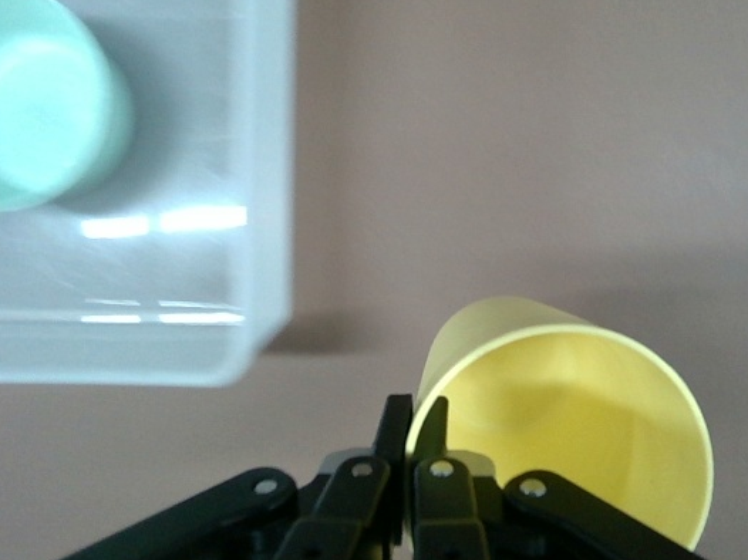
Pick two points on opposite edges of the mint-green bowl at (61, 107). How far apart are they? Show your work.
Real size ≈ 10.5 cm
Edges: (61, 4), (61, 195)
Size in the image = 195 − 4 = 191 px
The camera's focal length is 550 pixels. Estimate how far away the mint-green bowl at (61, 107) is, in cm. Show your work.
Distance from the camera = focal length × real size / size in the image = 550 × 10.5 / 191 = 30.2 cm
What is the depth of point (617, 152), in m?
0.329
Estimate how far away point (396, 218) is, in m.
0.327
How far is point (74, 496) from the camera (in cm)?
32.4
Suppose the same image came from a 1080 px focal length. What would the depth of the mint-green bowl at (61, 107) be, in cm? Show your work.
Distance from the camera = focal length × real size / size in the image = 1080 × 10.5 / 191 = 59.4 cm
